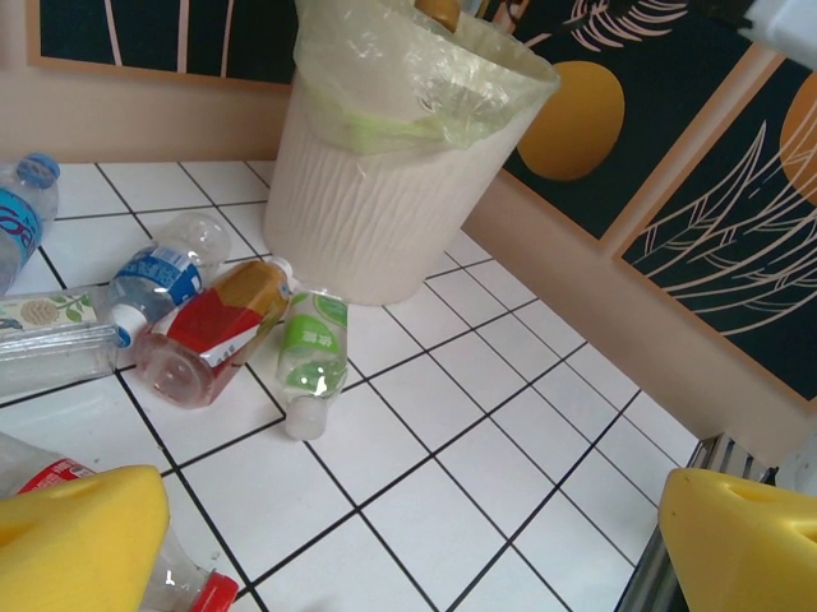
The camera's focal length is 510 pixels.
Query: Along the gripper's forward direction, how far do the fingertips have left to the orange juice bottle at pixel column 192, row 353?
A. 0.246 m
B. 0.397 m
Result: A
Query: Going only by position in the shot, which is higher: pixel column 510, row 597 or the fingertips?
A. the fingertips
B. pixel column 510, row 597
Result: A
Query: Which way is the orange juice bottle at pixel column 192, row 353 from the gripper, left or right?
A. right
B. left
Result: B
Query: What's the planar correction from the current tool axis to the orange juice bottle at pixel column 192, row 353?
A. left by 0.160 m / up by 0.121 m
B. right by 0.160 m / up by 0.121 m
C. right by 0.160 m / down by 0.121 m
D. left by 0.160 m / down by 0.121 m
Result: D
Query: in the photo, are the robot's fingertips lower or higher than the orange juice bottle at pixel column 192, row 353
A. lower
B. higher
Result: A
